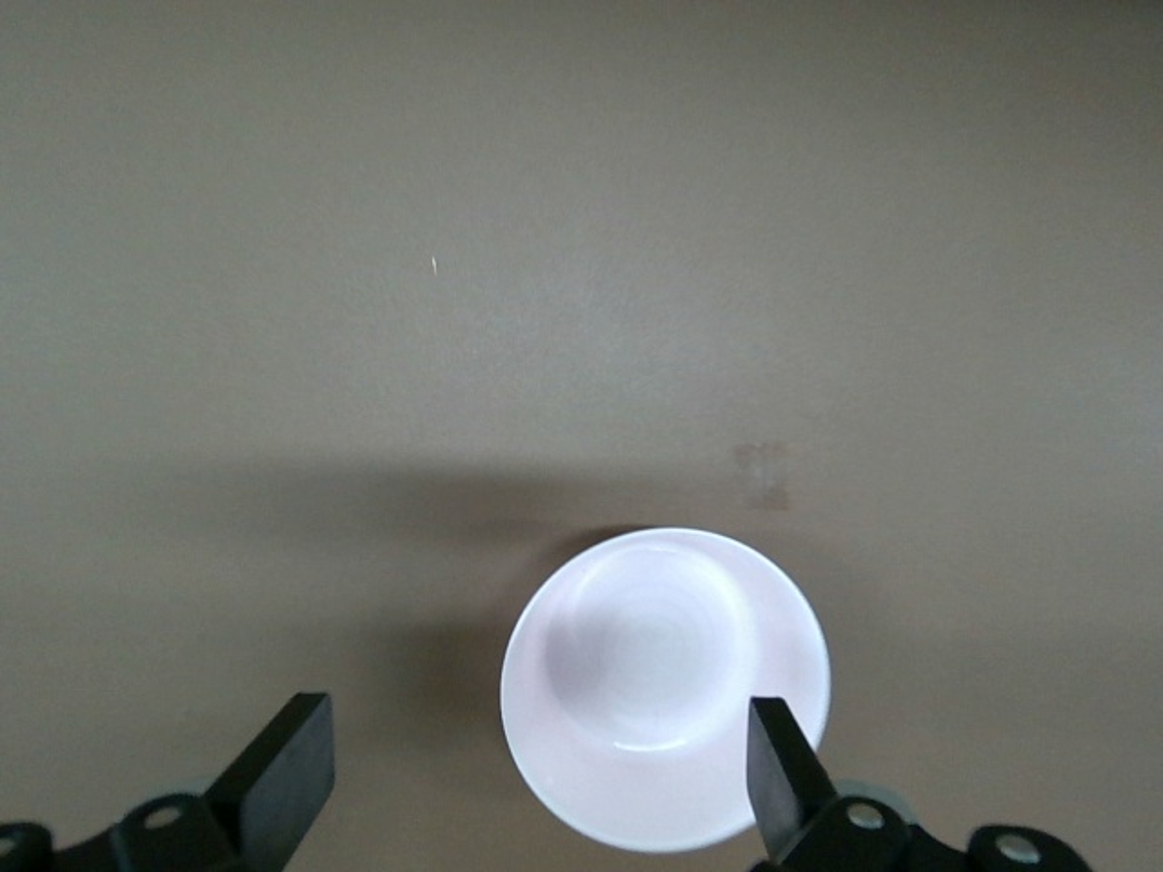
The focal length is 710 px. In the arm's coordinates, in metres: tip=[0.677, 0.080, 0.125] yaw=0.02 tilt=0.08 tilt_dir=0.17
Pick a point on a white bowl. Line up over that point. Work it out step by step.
White bowl: pixel (644, 645)
Spot straight below the gripper: (540, 586)
Gap right in the image ~ 0.043 m
Gap up in the image ~ -0.034 m
Image right, in the arm's axes = (cos(yaw), sin(yaw)) = (cos(0.02), sin(0.02)) = (1.000, 0.020)
Image up, in the arm's axes = (-sin(yaw), cos(yaw)) = (-0.020, 1.000)
Move = gap right * image right + gap up * image up = 0.043 * (1.000, 0.020) + (-0.034) * (-0.020, 1.000) = (0.044, -0.033) m
New position = tip + move = (0.677, 0.080) + (0.044, -0.033) = (0.721, 0.047) m
Distance to move = sqrt(0.044**2 + (-0.033)**2) = 0.055 m
Lined up to begin with (within 0.02 m)? 0.055 >= 0.02, so no
